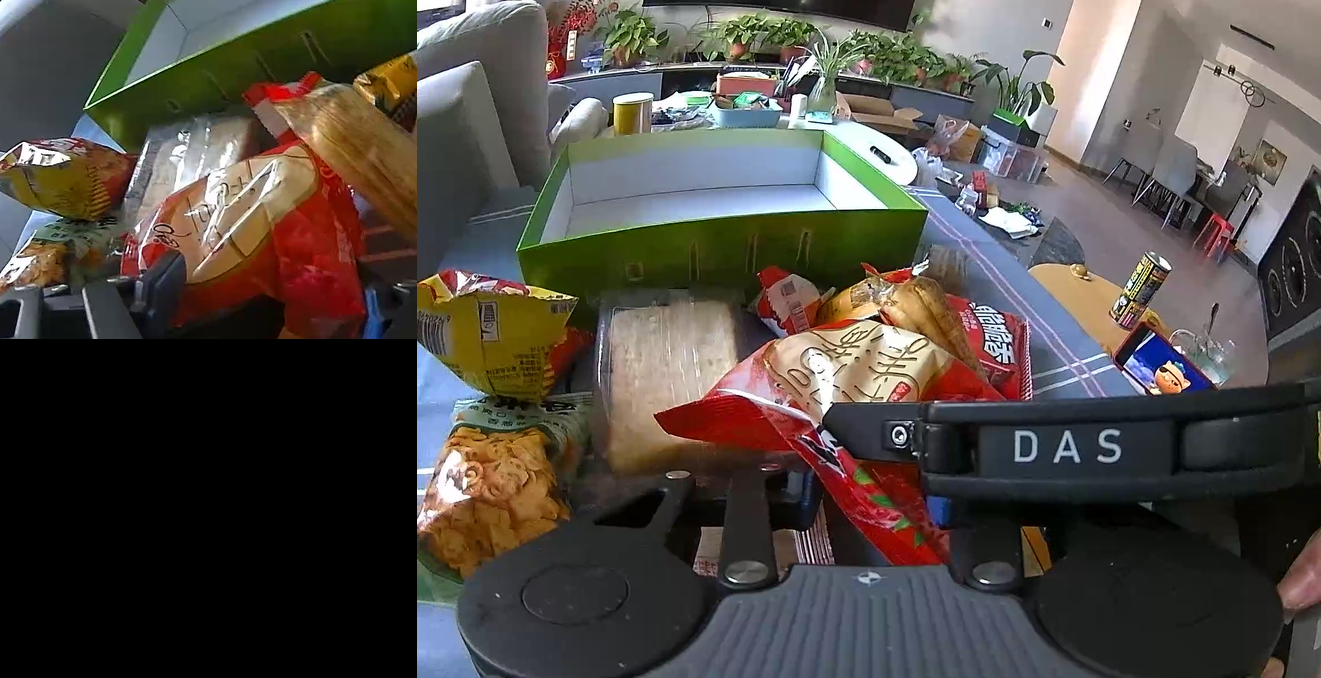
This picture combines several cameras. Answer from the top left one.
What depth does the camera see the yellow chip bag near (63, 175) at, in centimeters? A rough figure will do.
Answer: approximately 23 cm
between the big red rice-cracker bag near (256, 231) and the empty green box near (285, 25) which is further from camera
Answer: the empty green box
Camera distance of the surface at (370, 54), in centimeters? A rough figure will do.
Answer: approximately 22 cm
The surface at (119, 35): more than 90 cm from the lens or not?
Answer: no
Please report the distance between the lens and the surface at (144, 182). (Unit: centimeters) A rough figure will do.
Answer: approximately 26 cm
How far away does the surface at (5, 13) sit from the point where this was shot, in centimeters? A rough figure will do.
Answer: approximately 46 cm
